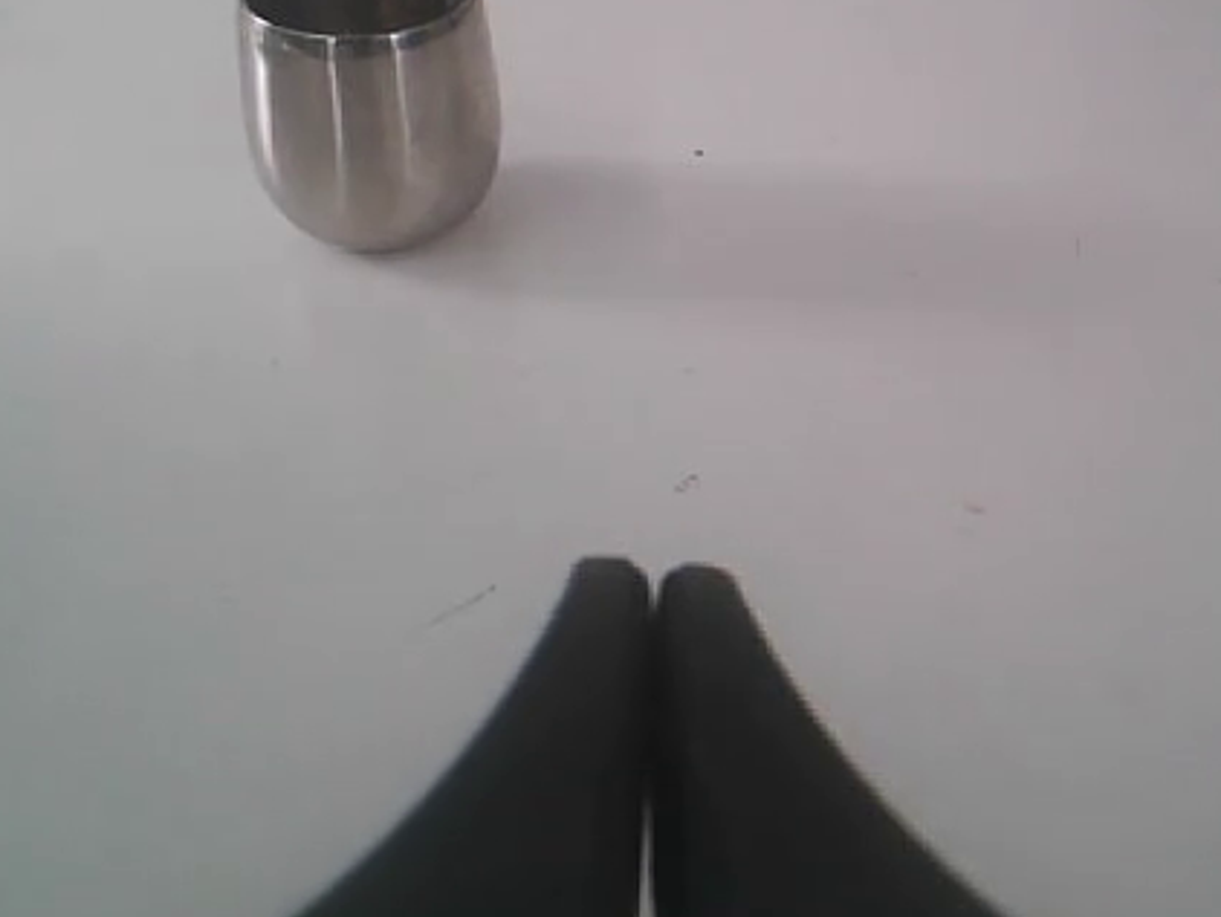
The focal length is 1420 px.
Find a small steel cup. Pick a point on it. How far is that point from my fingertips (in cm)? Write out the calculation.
Where the fingertips would meet: pixel (647, 670), depth ≈ 12.0 cm
Small steel cup: pixel (345, 105), depth ≈ 39.4 cm
Forward = object depth - fingertip depth = 39.4 - 12.0 = 27.4 cm
Right of the fingertips ≈ -8.5 cm
Down from the fingertips ≈ -8.3 cm
Distance = √(forward² + right² + down²) = √(27.4² + (-8.5)² + (-8.3)²) = 29.9 cm
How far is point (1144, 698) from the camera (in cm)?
30.8
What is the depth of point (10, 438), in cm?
37.1
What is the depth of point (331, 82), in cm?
39.0
